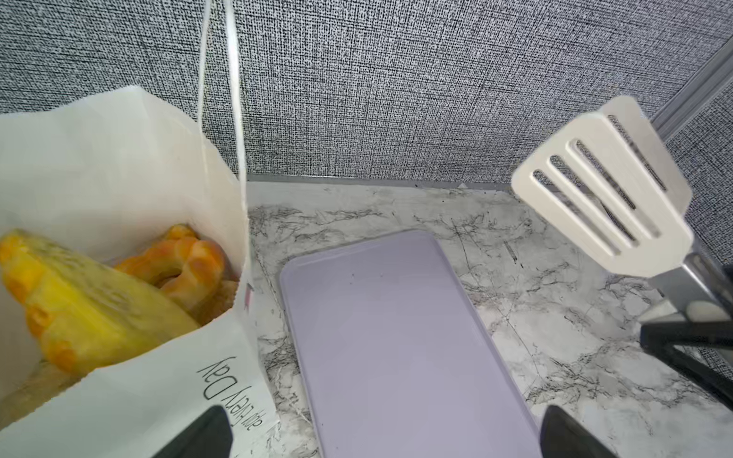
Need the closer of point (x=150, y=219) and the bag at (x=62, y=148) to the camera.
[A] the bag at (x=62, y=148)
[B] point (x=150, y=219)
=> [A]
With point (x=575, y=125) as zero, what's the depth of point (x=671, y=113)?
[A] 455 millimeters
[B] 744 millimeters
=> [A]
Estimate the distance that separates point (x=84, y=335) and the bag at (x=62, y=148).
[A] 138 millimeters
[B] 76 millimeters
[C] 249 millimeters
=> [A]
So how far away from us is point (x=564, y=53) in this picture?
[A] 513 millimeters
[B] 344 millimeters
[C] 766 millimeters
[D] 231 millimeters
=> [A]
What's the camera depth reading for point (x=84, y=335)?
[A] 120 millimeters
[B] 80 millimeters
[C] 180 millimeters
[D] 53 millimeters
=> [C]
